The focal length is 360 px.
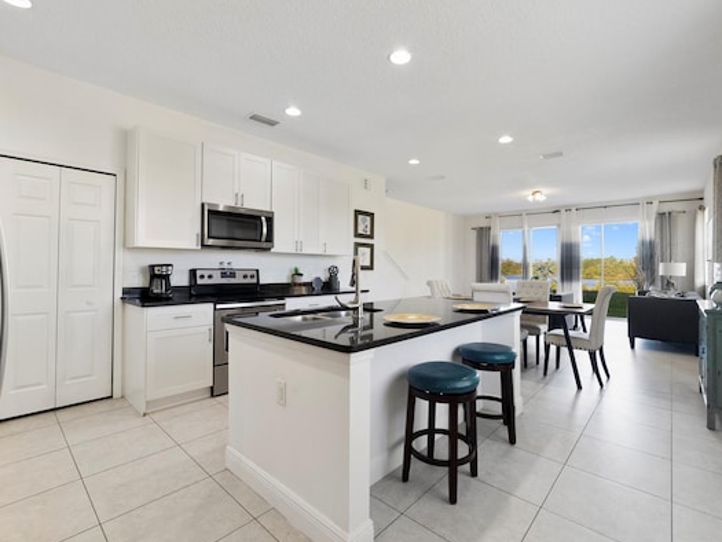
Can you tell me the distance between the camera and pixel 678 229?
20.7 ft

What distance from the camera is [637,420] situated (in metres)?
2.56

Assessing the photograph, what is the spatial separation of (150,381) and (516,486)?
268 cm

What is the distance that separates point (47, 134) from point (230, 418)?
267 cm

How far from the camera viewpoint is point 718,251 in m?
3.24

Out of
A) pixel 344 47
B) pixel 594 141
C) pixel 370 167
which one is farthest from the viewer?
pixel 370 167

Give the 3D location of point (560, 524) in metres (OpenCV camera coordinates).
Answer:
(0.89, 1.13, 1.53)

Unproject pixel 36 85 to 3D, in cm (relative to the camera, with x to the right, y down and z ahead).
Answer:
(-243, -140, 290)

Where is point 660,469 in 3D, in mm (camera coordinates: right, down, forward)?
(1715, 1131, 1917)

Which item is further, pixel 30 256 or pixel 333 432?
pixel 30 256

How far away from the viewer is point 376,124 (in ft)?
11.8

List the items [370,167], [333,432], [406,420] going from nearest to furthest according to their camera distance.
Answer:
[333,432] < [406,420] < [370,167]

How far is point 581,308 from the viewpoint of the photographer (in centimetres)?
368

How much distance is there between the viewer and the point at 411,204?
26.0ft

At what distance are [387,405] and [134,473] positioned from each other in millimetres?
1449

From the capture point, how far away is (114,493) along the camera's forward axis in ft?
6.32

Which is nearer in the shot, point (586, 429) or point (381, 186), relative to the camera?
point (586, 429)

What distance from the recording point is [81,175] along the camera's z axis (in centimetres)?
308

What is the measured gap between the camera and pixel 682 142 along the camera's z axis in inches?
148

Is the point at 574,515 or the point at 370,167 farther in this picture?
the point at 370,167

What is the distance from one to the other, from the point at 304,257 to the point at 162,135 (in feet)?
6.60

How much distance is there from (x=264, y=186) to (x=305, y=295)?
125cm

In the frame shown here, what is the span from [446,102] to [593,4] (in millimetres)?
1321
